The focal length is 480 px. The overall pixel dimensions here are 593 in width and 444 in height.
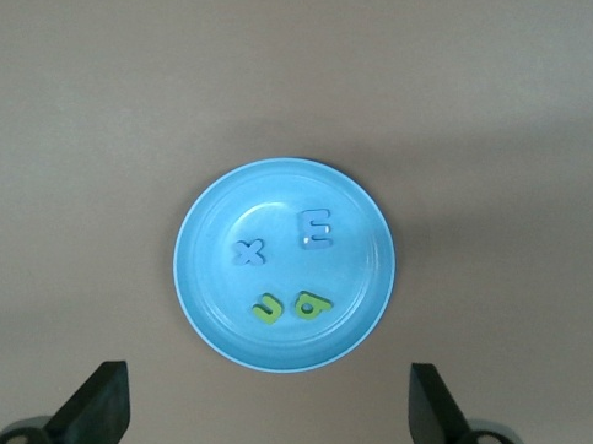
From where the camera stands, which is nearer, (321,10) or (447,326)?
(321,10)

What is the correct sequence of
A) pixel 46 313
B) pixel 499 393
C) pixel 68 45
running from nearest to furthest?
pixel 68 45 → pixel 46 313 → pixel 499 393

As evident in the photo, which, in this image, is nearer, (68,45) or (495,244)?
(68,45)

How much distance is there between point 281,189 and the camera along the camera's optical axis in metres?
0.440

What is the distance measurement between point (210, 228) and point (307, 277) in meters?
0.103

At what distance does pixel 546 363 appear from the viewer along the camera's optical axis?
0.486 metres

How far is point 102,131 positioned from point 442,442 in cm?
40.3

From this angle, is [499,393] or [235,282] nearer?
[235,282]

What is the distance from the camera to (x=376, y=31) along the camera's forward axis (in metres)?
0.426

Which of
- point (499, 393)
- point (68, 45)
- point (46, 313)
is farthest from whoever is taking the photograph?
point (499, 393)

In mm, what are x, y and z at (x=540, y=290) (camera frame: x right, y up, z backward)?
(244, -68, -473)

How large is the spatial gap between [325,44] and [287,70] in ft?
0.136

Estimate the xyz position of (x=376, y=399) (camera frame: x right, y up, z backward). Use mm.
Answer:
(81, -180, -485)

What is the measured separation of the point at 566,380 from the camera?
49.0cm

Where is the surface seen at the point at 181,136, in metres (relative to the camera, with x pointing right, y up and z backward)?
(-0.106, 0.079, -0.436)

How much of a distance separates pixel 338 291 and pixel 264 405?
14.0 cm

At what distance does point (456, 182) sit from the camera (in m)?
0.452

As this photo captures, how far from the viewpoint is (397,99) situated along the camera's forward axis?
1.435 ft

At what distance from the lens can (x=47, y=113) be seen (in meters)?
0.426

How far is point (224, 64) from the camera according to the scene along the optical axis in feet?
1.398

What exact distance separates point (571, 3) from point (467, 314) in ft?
1.013

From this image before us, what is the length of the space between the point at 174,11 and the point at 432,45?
0.235m

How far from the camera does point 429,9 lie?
0.425 metres
